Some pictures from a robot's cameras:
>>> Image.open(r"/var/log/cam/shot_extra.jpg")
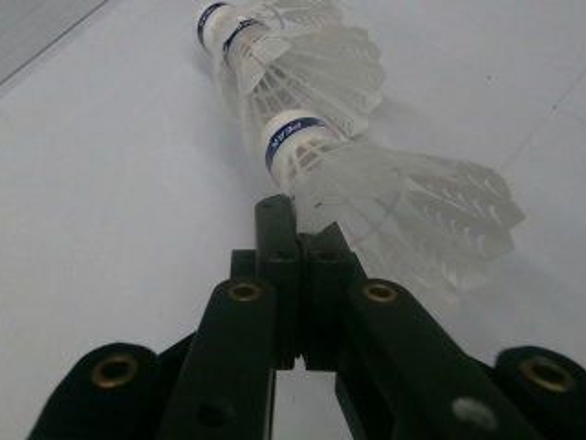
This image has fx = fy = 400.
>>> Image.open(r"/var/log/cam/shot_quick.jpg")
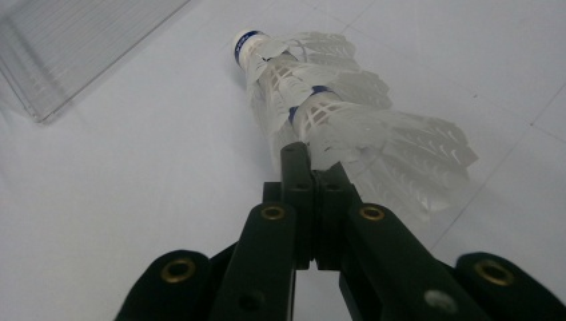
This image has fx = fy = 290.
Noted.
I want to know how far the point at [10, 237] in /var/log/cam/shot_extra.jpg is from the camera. 0.182 m
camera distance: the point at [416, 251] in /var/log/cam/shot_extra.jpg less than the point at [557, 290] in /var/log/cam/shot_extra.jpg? yep
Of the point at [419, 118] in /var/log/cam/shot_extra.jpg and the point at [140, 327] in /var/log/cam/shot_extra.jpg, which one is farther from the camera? the point at [419, 118] in /var/log/cam/shot_extra.jpg
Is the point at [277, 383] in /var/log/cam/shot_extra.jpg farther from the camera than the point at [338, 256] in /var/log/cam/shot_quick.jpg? yep
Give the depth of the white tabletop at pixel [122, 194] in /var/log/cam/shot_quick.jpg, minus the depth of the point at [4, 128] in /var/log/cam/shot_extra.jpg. -0.031 m
